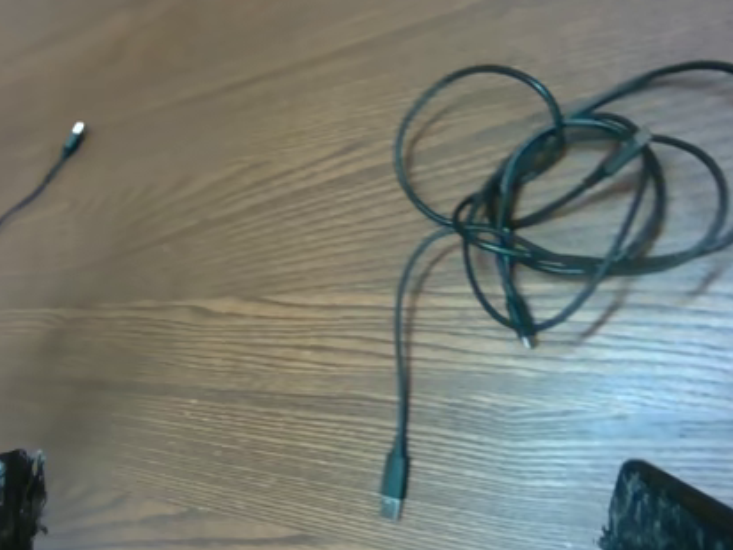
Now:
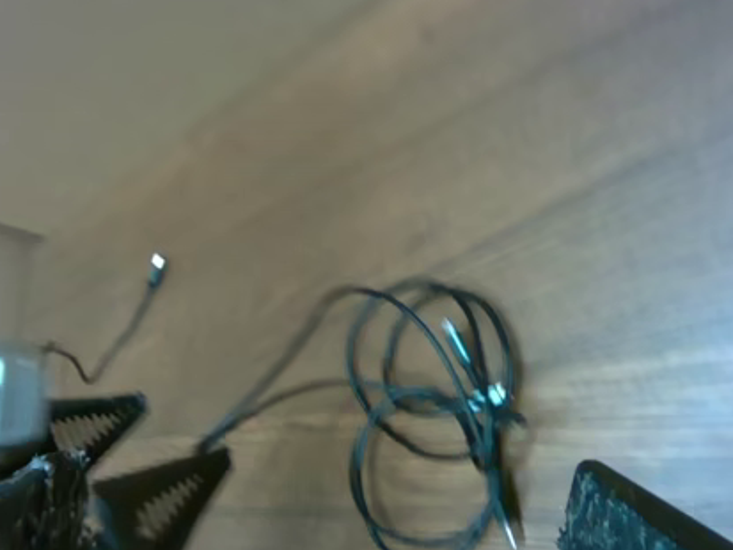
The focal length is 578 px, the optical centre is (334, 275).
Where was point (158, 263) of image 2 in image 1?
[78, 130]
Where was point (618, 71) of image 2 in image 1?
[574, 15]
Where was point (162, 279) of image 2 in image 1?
[77, 147]
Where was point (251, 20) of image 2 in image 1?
out of view
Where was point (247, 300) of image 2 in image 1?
[166, 180]
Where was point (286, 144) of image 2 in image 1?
[237, 30]
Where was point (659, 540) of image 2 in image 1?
on the gripper
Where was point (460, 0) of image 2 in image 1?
out of view
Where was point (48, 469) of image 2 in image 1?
on the gripper
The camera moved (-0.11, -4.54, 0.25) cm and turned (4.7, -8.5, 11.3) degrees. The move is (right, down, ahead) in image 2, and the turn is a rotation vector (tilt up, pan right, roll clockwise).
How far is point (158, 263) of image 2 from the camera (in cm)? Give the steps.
Same point in image 1: (78, 130)
Lens distortion: small
With the camera's turn undone = (78, 130) rotated by (-4.7, 8.5, -11.3) degrees = (160, 227)
Parallax in y = 227 − 263 = -36 px
Pixels from centre = 227 − 275 = -48 px
Depth = (focal length × move down − pixels from centre × move ahead) ÷ parallax = (578 × (-4.54) − (-48) × 0.25) ÷ (-36) = (-2624.12 − (-12)) ÷ (-36) = -2612.12 ÷ (-36) = 72.6 cm
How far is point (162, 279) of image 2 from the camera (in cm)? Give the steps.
Same point in image 1: (77, 147)
Lens distortion: small
With the camera's turn undone = (77, 147) rotated by (-4.7, 8.5, -11.3) degrees = (162, 242)
Parallax in y = 242 − 279 = -37 px
Pixels from centre = 242 − 275 = -33 px
Depth = (focal length × move down − pixels from centre × move ahead) ÷ parallax = (578 × (-4.54) − (-33) × 0.25) ÷ (-37) = (-2624.12 − (-8.25)) ÷ (-37) = -2615.87 ÷ (-37) = 70.7 cm
